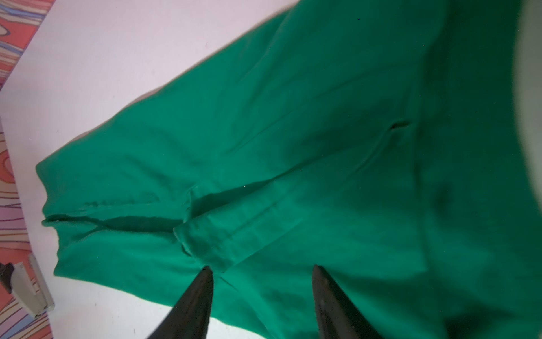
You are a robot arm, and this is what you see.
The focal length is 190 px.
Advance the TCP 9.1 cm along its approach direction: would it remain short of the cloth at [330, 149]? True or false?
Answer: False.
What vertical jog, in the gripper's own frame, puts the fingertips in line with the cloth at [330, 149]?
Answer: Up by 4.0 cm.
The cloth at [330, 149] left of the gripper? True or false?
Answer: False.
